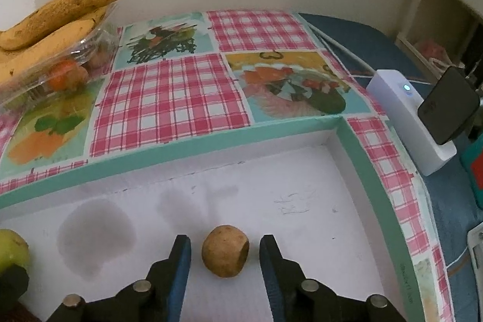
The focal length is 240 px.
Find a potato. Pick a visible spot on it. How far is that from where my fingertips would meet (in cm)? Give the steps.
Where the fingertips would meet: at (225, 246), depth ≈ 12.9 cm
Potato: at (225, 246), depth ≈ 10.8 cm
Forward = object depth − fingertip depth = 10.8 − 12.9 = -2.1 cm
Right of the fingertips ≈ 0.0 cm
Down from the fingertips ≈ -0.6 cm
Distance = √(forward² + right² + down²) = √((-2.1)² + 0.0² + (-0.6)²) = 2.2 cm
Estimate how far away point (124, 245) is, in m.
0.12
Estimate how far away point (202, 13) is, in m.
0.26
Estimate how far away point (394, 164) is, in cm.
14.8
